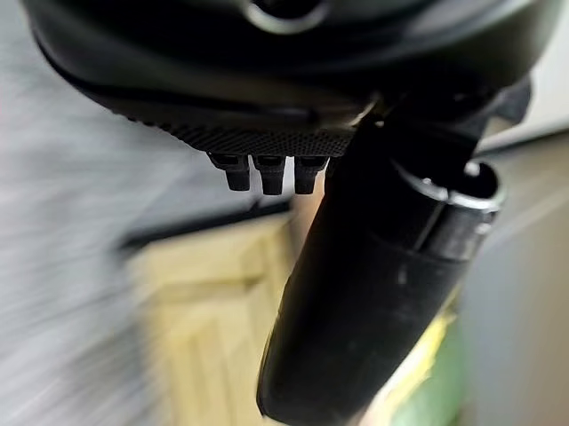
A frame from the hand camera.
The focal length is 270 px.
Looking from the camera, how much further away is the spot at pixel (x=378, y=303) than the spot at pixel (x=416, y=33) (centimeters)?
Answer: 2.6 cm
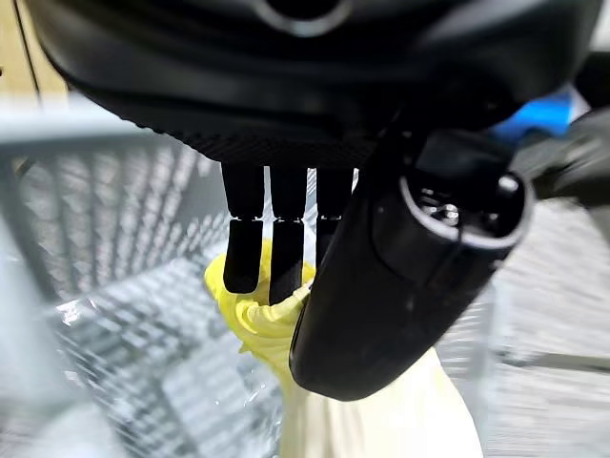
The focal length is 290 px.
Looking from the camera, how much further away is the spot at pixel (x=231, y=186) than the spot at pixel (x=369, y=443) (centimeters)?
Answer: 3.2 cm
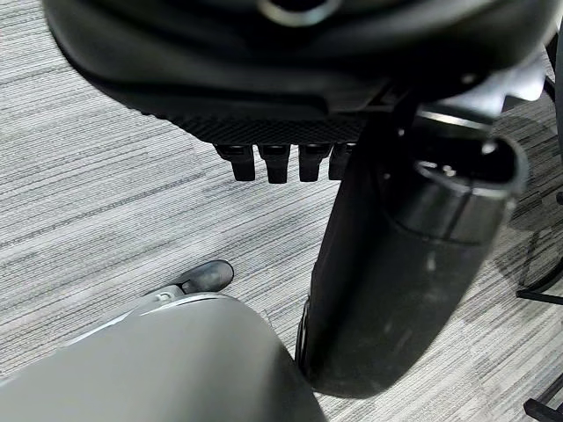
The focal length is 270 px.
Looking from the camera, how much further away is the spot at pixel (x=202, y=338) than the spot at pixel (x=273, y=394) (centimeters)?
Answer: 2.9 cm
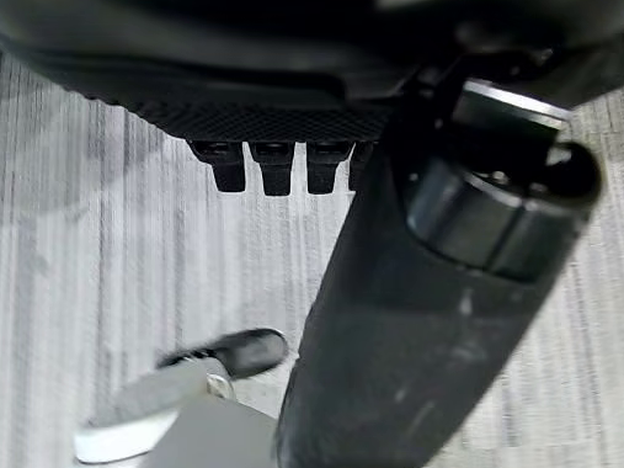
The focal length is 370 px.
Looking from the camera, how much further away is the spot at pixel (x=3, y=255) than the spot at pixel (x=337, y=463) (centimeters)?
Answer: 51.6 cm
